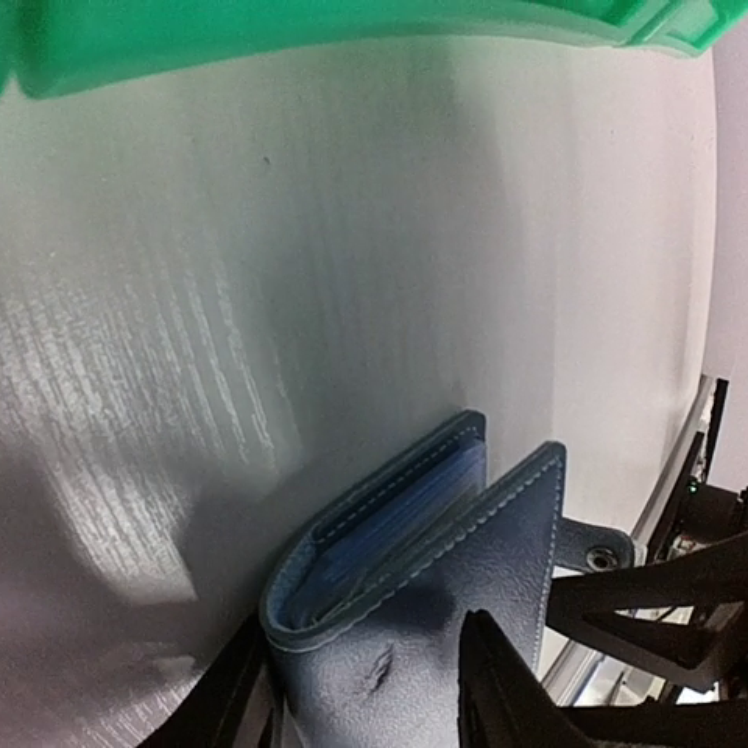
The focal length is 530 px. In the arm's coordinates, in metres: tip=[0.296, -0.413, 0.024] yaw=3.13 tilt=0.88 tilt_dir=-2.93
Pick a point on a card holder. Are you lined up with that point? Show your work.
Card holder: at (413, 624)
Spot straight below the gripper: (365, 639)
Offset right in the image ≈ 0.004 m
Offset up in the image ≈ 0.006 m
Image right, in the arm's axes = (cos(yaw), sin(yaw)) = (cos(3.13), sin(3.13)) = (-1.000, 0.012)
Image up, in the arm's axes = (-sin(yaw), cos(yaw)) = (-0.012, -1.000)
Move = offset right × image right + offset up × image up = 0.004 × (-1.000, 0.012) + 0.006 × (-0.012, -1.000) = (-0.004, -0.006) m
New position = tip + move = (0.296, -0.413) + (-0.004, -0.006) = (0.292, -0.419) m
Distance to move = √((-0.004)² + (-0.006)²) = 0.007 m
Lined up (within 0.02 m)? 0.007 < 0.02, so yes
